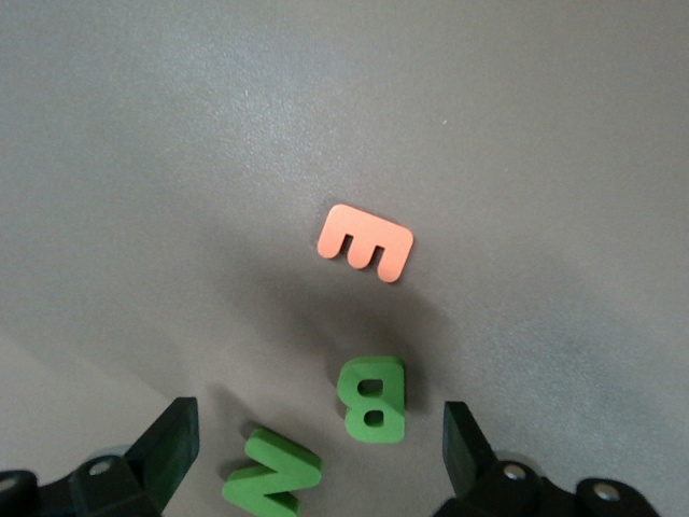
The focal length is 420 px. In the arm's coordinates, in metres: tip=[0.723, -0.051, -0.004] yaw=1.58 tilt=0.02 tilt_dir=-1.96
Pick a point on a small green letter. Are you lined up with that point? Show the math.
Small green letter: pixel (371, 381)
Going straight down, the gripper lands at: (321, 420)
Offset right in the image ≈ 0.019 m
Offset up in the image ≈ 0.017 m
Image right, in the arm's axes = (cos(yaw), sin(yaw)) = (cos(1.58), sin(1.58)) = (-0.009, 1.000)
Image up, in the arm's axes = (-sin(yaw), cos(yaw)) = (-1.000, -0.009)
Move = offset right × image right + offset up × image up = 0.019 × (-0.009, 1.000) + 0.017 × (-1.000, -0.009) = (-0.017, 0.019) m
New position = tip + move = (0.723, -0.051) + (-0.017, 0.019) = (0.706, -0.032) m
Distance to move = √((-0.017)² + 0.019²) = 0.025 m
Lined up (within 0.02 m)? 0.025 ≥ 0.02, so no
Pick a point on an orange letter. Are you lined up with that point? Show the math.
Orange letter: pixel (371, 232)
Going straight down, the gripper lands at: (321, 420)
Offset right in the image ≈ 0.020 m
Offset up in the image ≈ 0.075 m
Image right, in the arm's axes = (cos(yaw), sin(yaw)) = (cos(1.58), sin(1.58)) = (-0.009, 1.000)
Image up, in the arm's axes = (-sin(yaw), cos(yaw)) = (-1.000, -0.009)
Move = offset right × image right + offset up × image up = 0.020 × (-0.009, 1.000) + 0.075 × (-1.000, -0.009) = (-0.075, 0.019) m
New position = tip + move = (0.723, -0.051) + (-0.075, 0.019) = (0.648, -0.032) m
Distance to move = √((-0.075)² + 0.019²) = 0.077 m
Lined up (within 0.02 m)? 0.077 ≥ 0.02, so no
